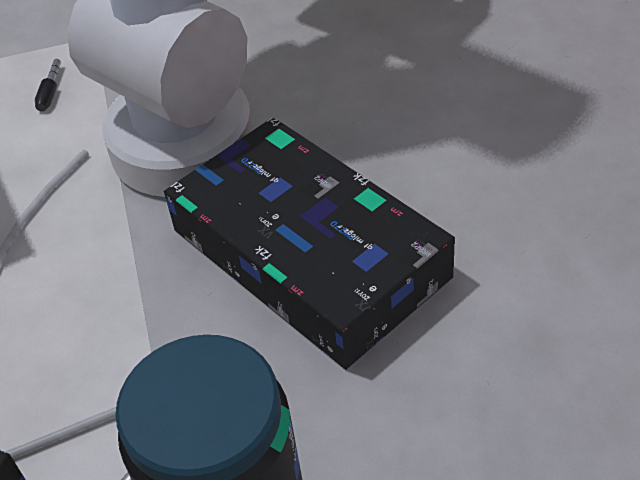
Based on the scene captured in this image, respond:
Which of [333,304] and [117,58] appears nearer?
[333,304]

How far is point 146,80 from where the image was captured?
2.012 feet

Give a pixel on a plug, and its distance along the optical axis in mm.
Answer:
[47,88], 765 mm

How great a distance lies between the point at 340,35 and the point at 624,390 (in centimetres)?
38.7

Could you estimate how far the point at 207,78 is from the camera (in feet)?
2.098

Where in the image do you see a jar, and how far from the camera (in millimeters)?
(205, 415), 420 millimeters

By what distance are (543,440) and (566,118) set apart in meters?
0.272

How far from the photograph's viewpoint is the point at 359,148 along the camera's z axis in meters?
0.711

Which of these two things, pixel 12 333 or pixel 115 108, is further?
pixel 115 108

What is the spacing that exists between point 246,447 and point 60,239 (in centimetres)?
31.6

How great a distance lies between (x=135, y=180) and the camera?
685 mm

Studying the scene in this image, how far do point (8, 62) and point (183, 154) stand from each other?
0.237 metres

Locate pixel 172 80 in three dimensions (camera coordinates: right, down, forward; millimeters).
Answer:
(-93, -101, 613)

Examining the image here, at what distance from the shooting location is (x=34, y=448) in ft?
1.835

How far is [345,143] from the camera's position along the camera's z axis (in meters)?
0.716

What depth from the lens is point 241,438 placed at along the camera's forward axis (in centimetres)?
41.1

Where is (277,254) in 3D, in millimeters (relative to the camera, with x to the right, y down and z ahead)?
(-26, 9, 595)

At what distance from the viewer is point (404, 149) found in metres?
0.707
